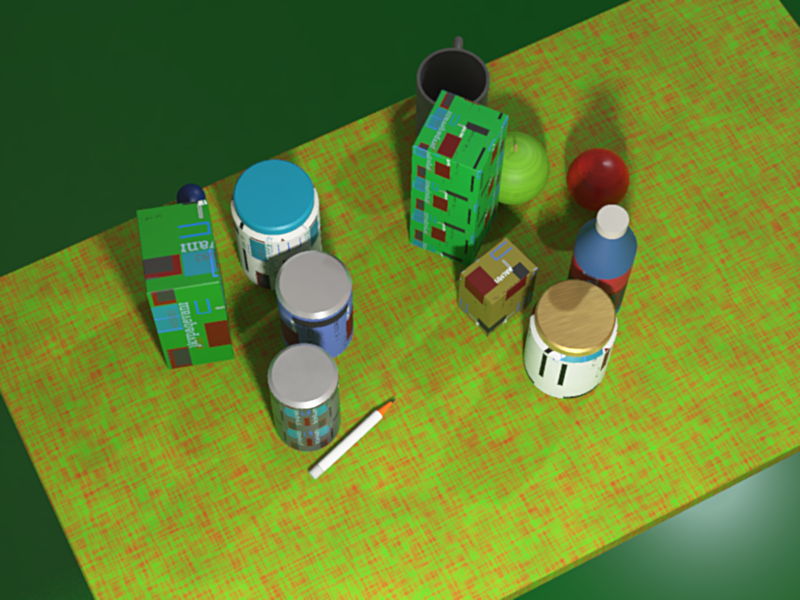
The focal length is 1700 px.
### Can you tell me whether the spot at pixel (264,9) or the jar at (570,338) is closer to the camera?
jar at (570,338)

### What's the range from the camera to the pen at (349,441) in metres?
1.68

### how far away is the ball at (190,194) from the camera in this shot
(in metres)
1.77

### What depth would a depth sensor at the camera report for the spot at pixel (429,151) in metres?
1.60

